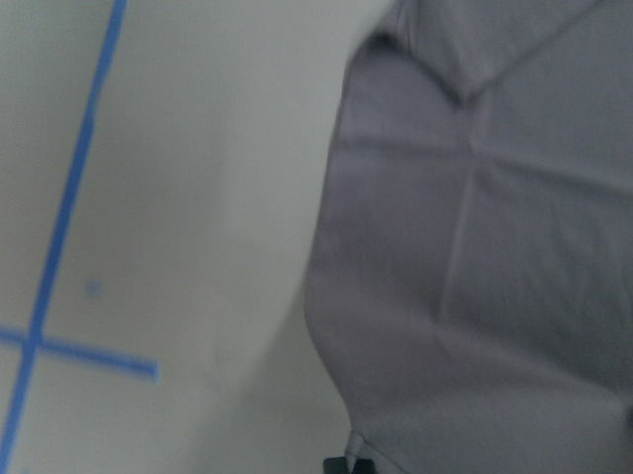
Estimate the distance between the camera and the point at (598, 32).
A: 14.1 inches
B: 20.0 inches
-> A
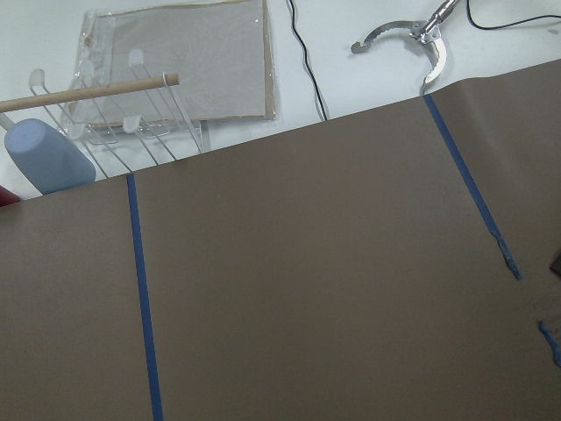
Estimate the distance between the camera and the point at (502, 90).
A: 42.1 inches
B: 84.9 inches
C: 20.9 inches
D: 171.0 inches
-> C
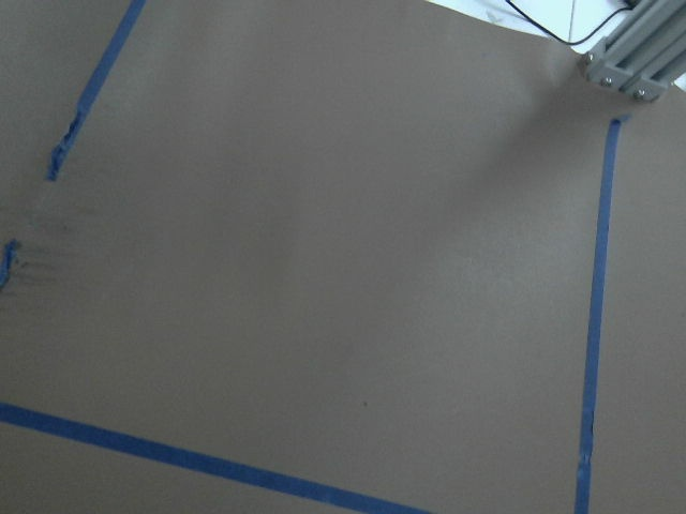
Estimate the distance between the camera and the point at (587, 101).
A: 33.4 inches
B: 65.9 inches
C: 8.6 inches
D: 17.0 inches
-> D
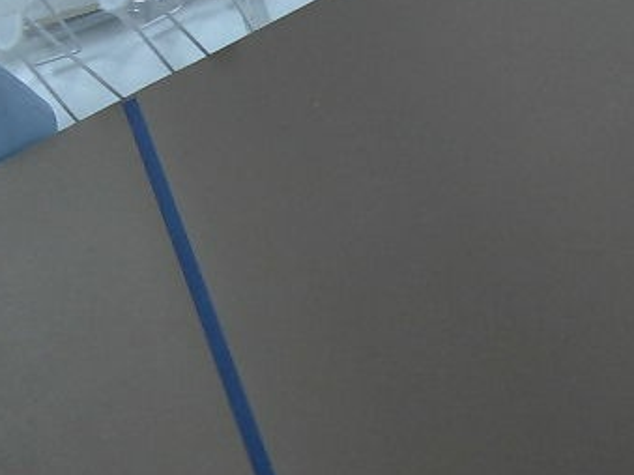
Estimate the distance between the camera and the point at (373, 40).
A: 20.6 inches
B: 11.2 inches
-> A
